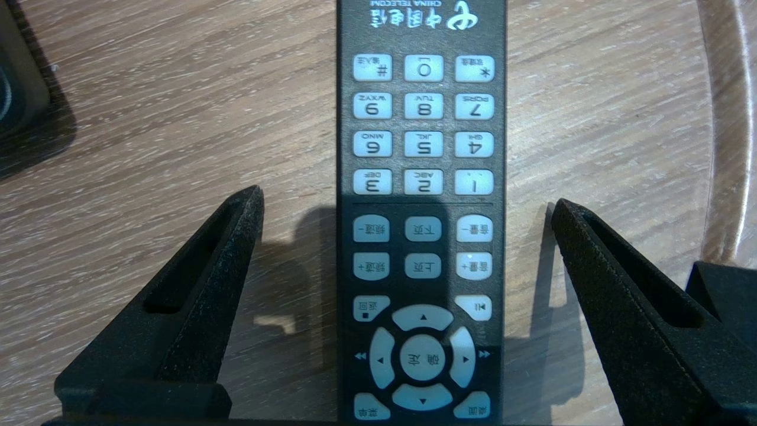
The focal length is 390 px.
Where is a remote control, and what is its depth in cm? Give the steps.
Position in the image: (421, 148)
Endpoints: (337, 211), (504, 211)
Span in the image = 504 − 337 = 167 px
True span ≈ 4.9 cm
Depth = focal length × true span ÷ span in the image = 390 × 4.9 ÷ 167 = 11.4 cm
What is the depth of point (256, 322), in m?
0.131
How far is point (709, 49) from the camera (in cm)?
13.3
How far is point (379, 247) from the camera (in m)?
0.113
